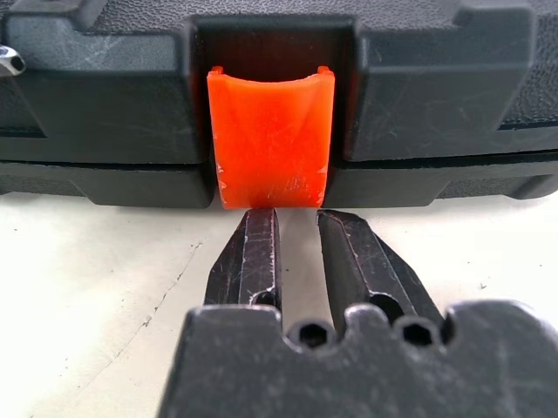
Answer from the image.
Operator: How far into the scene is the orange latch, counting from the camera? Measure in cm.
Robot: 7.6 centimetres
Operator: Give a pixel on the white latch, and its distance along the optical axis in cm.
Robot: There isn't a white latch in this view.
